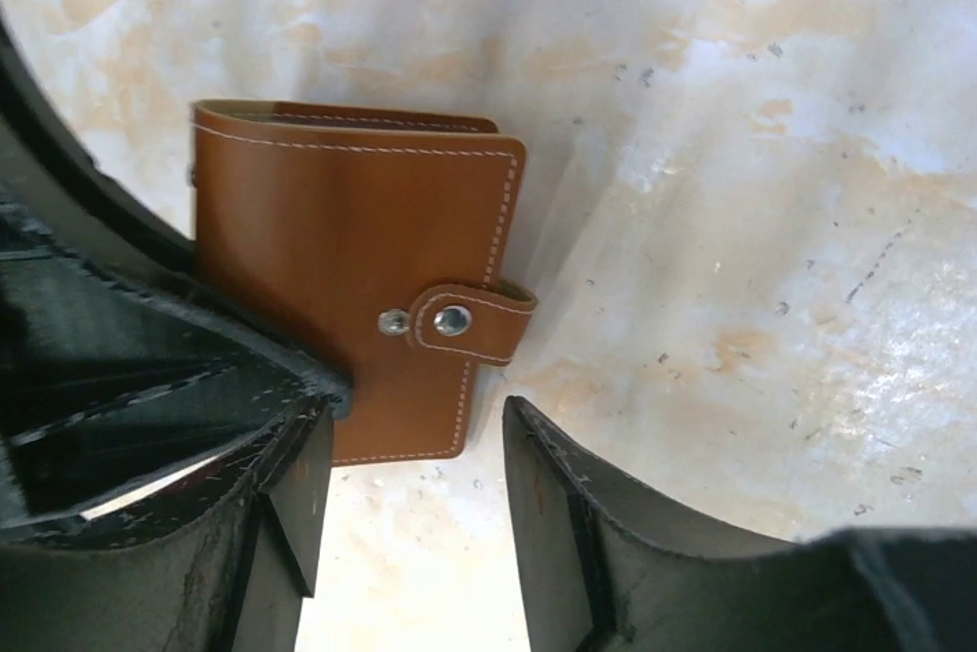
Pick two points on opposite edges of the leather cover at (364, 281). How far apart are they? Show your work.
Actual size ≈ 10.0 cm
Opposite edges: (364, 109), (364, 462)
Size in the image = 462 - 109 = 353 px
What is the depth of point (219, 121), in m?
0.122
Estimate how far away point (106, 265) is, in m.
0.111
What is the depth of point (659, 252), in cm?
15.7
